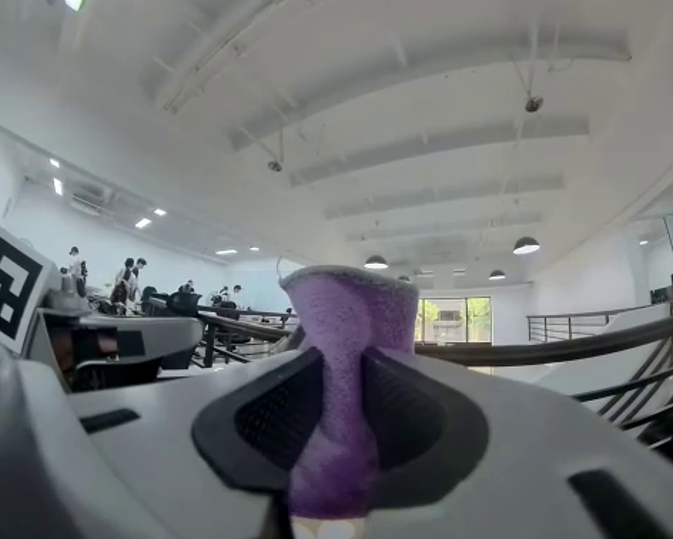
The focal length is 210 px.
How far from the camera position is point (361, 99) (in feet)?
7.033

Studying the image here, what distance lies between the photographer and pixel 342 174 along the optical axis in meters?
3.865

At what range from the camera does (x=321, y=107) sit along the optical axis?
2.316m

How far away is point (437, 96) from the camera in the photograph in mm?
2077

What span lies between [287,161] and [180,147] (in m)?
1.925

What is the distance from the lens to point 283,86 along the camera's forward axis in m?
2.100

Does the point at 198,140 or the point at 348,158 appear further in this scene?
the point at 348,158

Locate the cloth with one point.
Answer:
(342, 384)

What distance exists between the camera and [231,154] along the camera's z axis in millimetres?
3219

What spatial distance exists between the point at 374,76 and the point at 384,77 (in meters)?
0.123

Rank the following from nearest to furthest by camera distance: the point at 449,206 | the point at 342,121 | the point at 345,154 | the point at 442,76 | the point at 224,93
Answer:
the point at 442,76, the point at 224,93, the point at 342,121, the point at 345,154, the point at 449,206

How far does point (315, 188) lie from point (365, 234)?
7.060 ft

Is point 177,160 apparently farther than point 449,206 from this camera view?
No

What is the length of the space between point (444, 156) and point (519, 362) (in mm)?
3503

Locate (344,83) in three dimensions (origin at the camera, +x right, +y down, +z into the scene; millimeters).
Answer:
(90, -2257, 2051)

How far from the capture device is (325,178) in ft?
13.307

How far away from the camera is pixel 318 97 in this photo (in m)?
2.287

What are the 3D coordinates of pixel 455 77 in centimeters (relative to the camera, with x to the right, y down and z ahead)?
(143.2, -224.2, 175.3)
